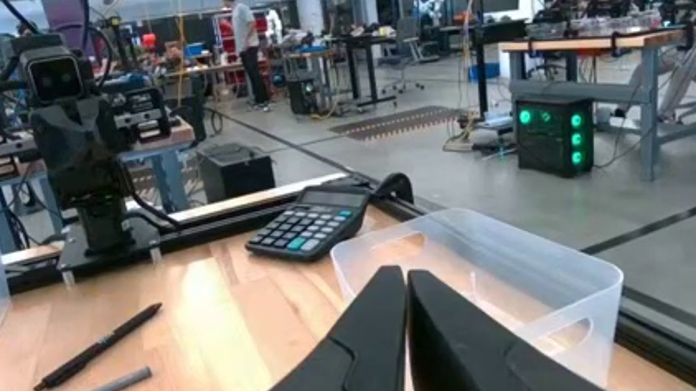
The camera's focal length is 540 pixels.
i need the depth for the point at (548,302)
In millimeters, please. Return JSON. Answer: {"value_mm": 418}
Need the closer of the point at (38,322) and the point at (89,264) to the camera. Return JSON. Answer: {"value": "point at (38,322)"}
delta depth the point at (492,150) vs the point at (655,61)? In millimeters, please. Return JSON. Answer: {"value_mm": 1195}
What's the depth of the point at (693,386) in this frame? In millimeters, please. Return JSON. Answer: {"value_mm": 333}
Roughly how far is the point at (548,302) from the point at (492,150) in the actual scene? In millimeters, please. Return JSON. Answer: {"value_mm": 3763}
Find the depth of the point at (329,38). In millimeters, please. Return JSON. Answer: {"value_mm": 5137}
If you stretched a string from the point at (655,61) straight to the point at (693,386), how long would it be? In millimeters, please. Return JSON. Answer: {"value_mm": 3023}
